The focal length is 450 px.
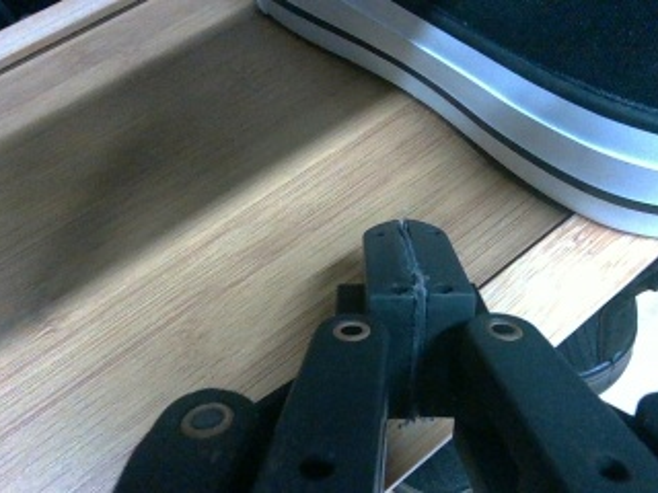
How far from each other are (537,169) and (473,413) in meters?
0.072

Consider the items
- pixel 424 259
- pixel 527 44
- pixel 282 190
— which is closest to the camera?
pixel 424 259

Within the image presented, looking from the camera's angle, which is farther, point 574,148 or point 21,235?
point 21,235

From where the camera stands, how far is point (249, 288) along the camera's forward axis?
0.118 metres

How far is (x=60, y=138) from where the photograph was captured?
15.8cm

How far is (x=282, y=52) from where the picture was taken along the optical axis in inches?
6.40

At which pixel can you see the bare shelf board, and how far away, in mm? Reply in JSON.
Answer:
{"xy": [179, 237], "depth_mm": 130}

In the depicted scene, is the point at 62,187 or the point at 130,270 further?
the point at 62,187

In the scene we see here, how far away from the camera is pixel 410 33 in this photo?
124mm

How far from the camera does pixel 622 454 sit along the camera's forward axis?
45mm

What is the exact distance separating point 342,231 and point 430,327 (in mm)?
51

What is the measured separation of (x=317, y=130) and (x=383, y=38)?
0.111 feet

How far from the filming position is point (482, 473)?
0.065m

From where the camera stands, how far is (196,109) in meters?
0.154

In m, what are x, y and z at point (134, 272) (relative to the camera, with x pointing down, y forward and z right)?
(0.007, 0.126, -0.053)

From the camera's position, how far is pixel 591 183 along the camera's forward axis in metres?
0.105

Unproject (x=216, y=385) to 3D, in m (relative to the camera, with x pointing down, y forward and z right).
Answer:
(0.033, 0.106, -0.026)
